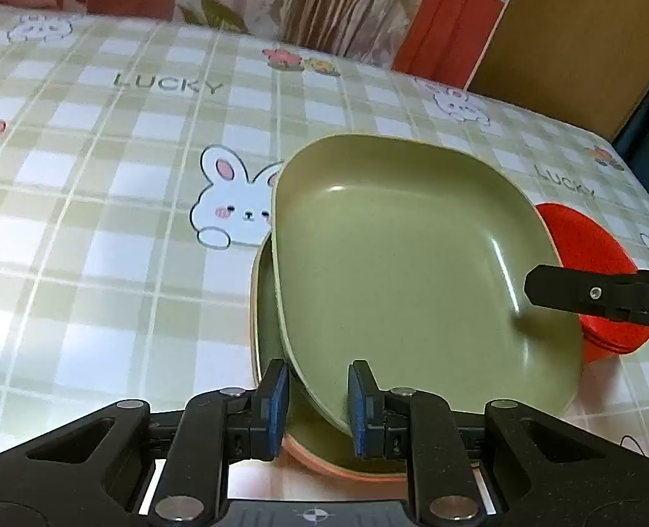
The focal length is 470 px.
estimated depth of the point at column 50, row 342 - 19 centimeters.
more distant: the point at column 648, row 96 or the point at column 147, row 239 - The point at column 648, row 96.
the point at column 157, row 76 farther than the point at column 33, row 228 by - 13 centimeters.
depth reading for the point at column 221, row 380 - 21 centimeters.
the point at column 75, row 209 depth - 25 centimeters.
